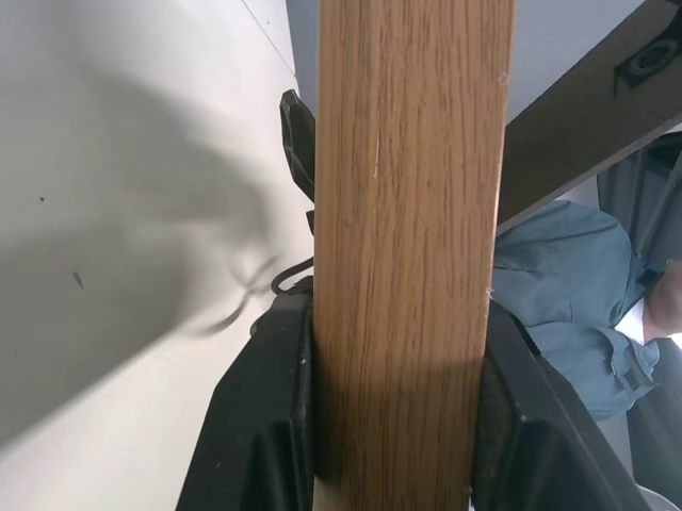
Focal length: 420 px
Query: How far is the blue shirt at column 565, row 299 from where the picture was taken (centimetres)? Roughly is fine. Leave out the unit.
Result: 88
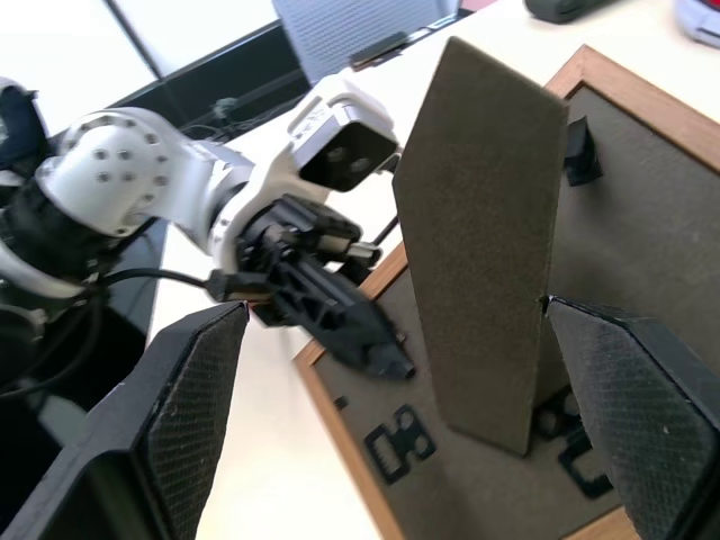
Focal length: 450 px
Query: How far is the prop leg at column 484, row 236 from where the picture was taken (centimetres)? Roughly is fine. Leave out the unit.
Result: 11
